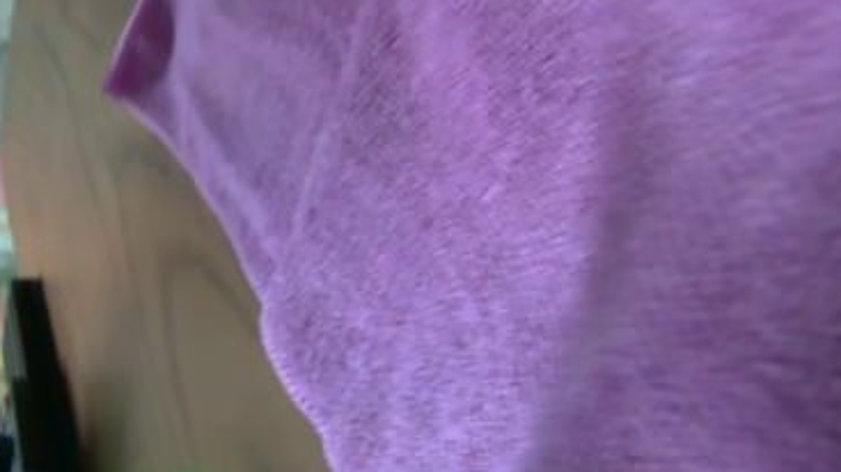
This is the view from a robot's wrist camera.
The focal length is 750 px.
Query: Should the end effector go left or right so it's aligned with the purple cloth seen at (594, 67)? Answer in a sentence.
Result: Relative to the end effector, the purple cloth falls on the right.
Query: Measured only along the gripper's pointing direction, how far away from the fingertips is the purple cloth in millimeters? Answer in a sentence.
Result: For the fingertips to be even with the purple cloth, the arm must advance 39 mm.
Query: Where is the purple cloth vertically relative to where my hand is pointing, in the wrist camera image in millimeters? Answer in a sentence.
Result: To bring the jaws onto the purple cloth vertically in the wrist view, the gripper should travel 32 mm up.
